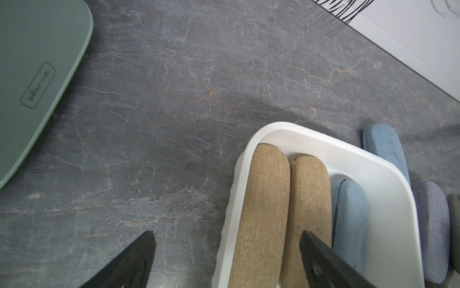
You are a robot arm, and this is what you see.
Tapping the blue fabric case seen at (348, 199) on its right edge sends it which way, away from the centre or toward the centre of the image?
Toward the centre
Once the photo is flipped left to right, which side of the frame holds the white storage bin seen at (393, 261), left or right?
Left
